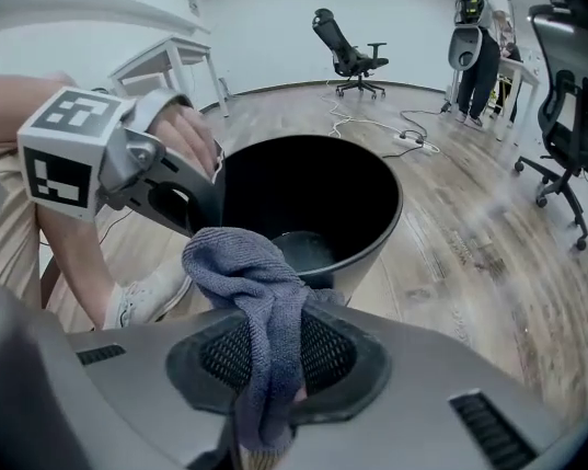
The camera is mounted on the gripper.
Q: What's the depth to the surface at (263,70), in cm?
A: approximately 225.9 cm
Q: Hey, which is nearer the camera, the grey-blue cloth at pixel (251,281) or the surface at (161,267)?
A: the grey-blue cloth at pixel (251,281)
Q: The surface at (226,86) nearer to the lens than the surface at (209,274)?
A: nope
Q: When you look at this photo, can you tell me which of the two, the surface at (419,114) or the surface at (327,337), is positioned farther away from the camera that took it?
A: the surface at (419,114)
Q: Estimate the distance that separates the grey-blue cloth at pixel (251,281) and the surface at (327,337). Measure in cm.
A: approximately 5.1 cm
